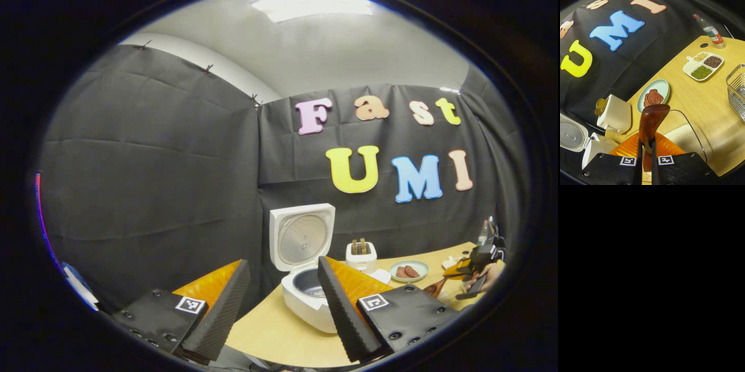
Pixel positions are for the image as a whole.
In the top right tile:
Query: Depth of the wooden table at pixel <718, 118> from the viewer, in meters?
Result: 0.182 m.
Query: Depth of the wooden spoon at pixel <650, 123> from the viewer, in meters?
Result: 0.090 m.
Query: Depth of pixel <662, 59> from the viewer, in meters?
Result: 0.642 m.
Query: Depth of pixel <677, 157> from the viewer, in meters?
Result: 0.063 m.
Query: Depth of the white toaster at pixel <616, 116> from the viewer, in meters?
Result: 0.406 m.
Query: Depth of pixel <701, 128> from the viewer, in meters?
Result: 0.203 m.
